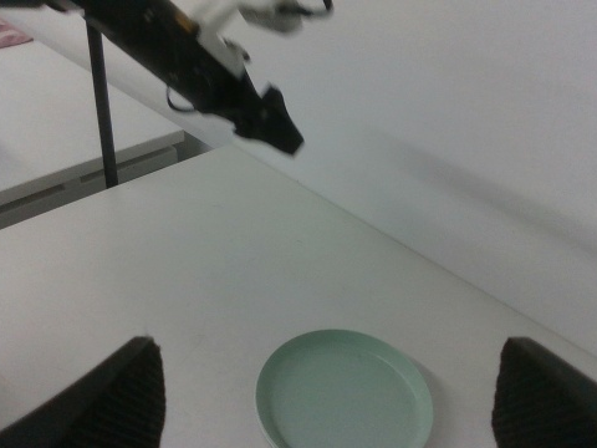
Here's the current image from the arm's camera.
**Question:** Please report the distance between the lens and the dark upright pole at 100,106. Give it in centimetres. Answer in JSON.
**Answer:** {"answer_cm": 82.8}

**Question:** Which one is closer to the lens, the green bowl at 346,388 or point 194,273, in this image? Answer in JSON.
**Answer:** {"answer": "green bowl at 346,388"}

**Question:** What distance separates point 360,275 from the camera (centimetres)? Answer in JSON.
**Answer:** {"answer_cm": 76.4}

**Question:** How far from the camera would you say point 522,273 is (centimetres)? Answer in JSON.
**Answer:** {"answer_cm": 71.3}

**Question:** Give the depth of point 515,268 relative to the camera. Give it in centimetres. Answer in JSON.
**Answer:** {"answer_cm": 71.8}

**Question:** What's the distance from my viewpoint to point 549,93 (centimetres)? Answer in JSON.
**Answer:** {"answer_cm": 59.2}

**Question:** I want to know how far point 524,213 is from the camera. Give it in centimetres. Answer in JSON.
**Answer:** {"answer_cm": 67.7}

